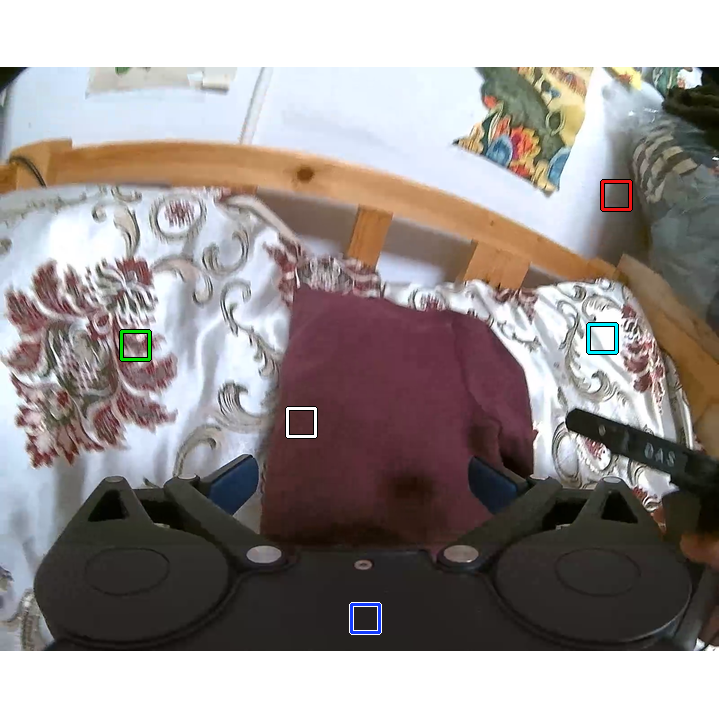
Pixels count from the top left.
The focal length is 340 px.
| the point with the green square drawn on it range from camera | 9in |
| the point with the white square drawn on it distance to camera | 7in |
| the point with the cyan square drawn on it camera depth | 16in |
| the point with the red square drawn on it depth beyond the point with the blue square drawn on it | 18in |
